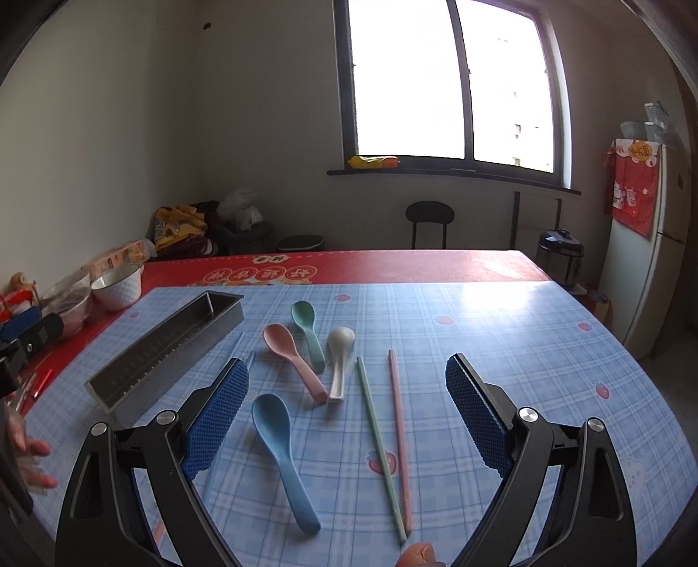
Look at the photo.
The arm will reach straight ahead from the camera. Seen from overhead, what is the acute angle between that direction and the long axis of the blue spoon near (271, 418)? Approximately 25 deg.
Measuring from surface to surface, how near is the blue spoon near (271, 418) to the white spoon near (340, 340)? Approximately 0.044m.
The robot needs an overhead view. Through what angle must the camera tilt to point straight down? Approximately 65 deg.
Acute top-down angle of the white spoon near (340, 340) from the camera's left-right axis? Approximately 82 deg.
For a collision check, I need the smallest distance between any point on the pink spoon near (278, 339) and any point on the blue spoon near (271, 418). Approximately 0.033m.
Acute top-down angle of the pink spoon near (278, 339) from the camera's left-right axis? Approximately 56 deg.
